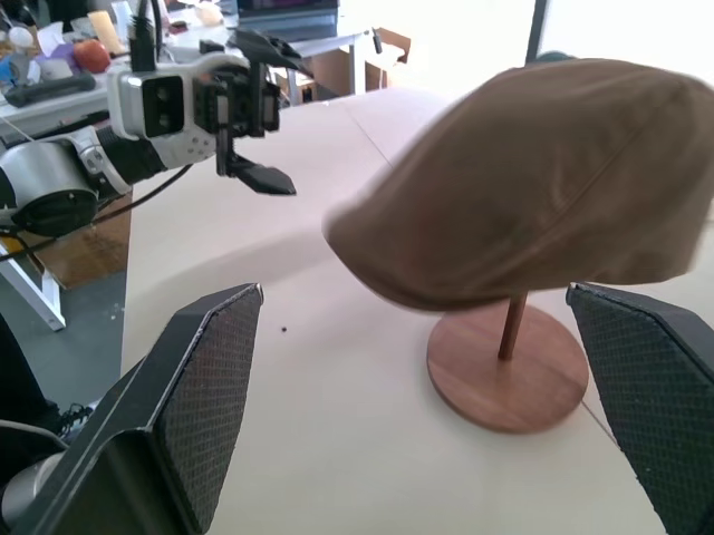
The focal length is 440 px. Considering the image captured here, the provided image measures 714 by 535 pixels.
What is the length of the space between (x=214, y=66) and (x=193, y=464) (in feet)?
1.126

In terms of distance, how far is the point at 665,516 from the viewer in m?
0.069

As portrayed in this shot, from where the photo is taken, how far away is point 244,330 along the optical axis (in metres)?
0.091

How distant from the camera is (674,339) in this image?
68 mm

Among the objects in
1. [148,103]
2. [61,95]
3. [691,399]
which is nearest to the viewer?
[691,399]

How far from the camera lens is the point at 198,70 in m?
0.332

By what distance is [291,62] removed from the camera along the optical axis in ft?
1.053

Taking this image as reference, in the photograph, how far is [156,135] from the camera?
0.324 meters

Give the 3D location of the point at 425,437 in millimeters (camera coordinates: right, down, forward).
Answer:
(60, 138, 357)

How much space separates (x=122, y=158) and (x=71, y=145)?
1.72 inches

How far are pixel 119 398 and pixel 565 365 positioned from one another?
1.325 feet

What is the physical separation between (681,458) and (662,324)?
0.80 inches

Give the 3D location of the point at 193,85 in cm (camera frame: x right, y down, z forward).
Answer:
(-12.0, -13.8, 33.1)

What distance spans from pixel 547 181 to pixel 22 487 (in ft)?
1.736

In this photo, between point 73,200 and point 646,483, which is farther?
point 73,200

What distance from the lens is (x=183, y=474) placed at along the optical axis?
0.061 metres

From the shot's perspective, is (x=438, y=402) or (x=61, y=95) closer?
(x=438, y=402)

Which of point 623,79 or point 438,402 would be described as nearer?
point 623,79

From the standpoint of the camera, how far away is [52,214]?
36.8cm

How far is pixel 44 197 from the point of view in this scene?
14.00 inches

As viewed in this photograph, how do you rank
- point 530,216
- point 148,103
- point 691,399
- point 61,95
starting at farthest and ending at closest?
point 61,95, point 148,103, point 530,216, point 691,399

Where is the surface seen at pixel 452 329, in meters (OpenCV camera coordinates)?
(0.096, 0.060, 0.424)
